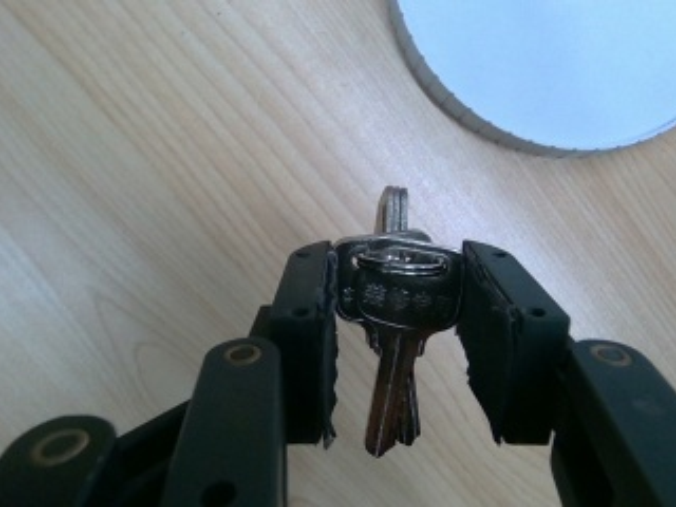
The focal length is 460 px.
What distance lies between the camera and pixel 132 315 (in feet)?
0.686

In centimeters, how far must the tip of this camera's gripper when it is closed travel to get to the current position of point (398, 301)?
1.1

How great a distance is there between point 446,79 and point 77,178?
168 mm

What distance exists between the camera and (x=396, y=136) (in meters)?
0.208

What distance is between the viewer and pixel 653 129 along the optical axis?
0.650ft

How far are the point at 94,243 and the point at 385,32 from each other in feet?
0.530

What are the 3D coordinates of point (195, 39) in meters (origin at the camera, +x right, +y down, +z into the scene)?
(-0.063, -0.096, 0.206)

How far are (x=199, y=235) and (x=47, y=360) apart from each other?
0.087m

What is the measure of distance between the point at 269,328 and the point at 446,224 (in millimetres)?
148

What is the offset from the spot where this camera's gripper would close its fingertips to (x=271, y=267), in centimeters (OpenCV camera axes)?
(-4.4, 0.0, 9.7)

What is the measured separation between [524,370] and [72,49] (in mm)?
226

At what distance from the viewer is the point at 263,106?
0.681 ft

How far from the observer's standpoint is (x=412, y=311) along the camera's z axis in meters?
0.102

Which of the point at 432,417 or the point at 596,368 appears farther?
the point at 432,417

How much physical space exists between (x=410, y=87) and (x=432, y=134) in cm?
2.3

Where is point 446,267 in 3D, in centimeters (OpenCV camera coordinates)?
(2.4, 0.3, 10.1)

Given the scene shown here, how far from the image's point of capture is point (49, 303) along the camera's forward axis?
20.8cm

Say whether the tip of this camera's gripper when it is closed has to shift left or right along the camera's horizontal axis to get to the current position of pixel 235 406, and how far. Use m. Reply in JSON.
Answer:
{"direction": "left", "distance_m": 0.027}

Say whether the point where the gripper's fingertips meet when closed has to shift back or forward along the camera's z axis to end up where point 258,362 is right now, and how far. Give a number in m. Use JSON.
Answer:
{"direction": "back", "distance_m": 0.042}

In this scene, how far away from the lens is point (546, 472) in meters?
0.213

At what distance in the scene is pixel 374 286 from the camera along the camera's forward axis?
0.103 metres

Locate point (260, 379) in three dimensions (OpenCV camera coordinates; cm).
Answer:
(-1.1, 1.8, 6.6)

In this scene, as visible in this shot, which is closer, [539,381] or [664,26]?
[539,381]

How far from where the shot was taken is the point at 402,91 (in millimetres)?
208

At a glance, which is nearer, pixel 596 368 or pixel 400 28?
pixel 596 368
